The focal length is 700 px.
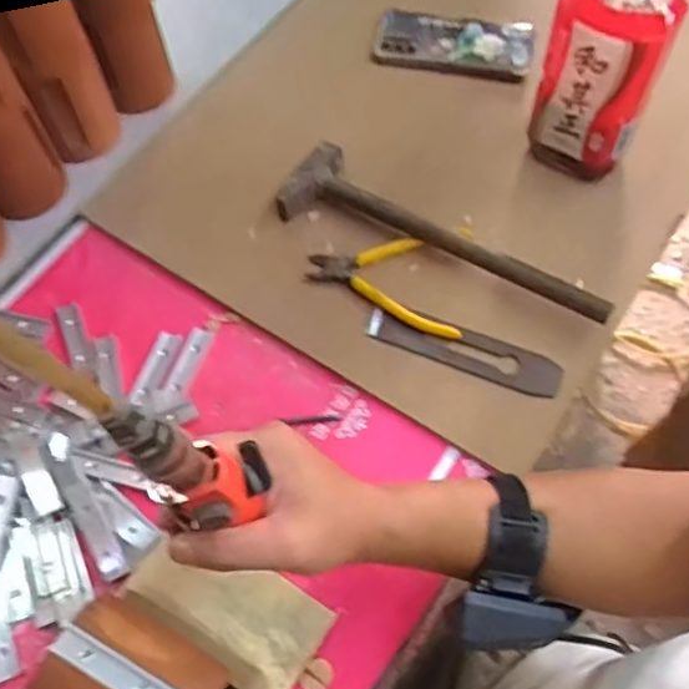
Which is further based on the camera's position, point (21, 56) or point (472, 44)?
point (472, 44)

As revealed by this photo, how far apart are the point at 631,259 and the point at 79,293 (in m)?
0.507

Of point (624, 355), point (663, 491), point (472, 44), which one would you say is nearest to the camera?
point (663, 491)

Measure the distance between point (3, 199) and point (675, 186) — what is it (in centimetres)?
60.8

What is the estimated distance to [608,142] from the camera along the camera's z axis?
0.618m

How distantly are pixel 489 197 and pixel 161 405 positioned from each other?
1.139 feet

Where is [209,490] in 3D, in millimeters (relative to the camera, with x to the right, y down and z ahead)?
(-66, 72, 339)

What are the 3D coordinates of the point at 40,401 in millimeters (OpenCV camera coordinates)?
(-246, 48, 572)

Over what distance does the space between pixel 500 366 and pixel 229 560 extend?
0.296 metres

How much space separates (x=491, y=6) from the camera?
0.814m

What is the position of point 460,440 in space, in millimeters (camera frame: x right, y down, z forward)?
(94, 79, 562)

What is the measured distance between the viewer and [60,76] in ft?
2.041

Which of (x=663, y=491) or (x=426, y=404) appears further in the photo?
(x=426, y=404)

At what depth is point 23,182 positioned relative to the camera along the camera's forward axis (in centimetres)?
64.6

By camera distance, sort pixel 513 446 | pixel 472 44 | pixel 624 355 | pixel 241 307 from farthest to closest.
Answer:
pixel 624 355
pixel 472 44
pixel 241 307
pixel 513 446

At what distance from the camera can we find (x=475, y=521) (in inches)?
16.52

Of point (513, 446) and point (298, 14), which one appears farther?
point (298, 14)

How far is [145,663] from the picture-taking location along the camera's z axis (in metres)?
0.415

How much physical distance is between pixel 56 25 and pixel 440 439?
0.456m

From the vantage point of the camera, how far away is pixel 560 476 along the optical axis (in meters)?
0.466

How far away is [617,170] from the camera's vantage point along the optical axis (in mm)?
663

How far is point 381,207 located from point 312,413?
19.7 cm

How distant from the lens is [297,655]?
48.6 centimetres
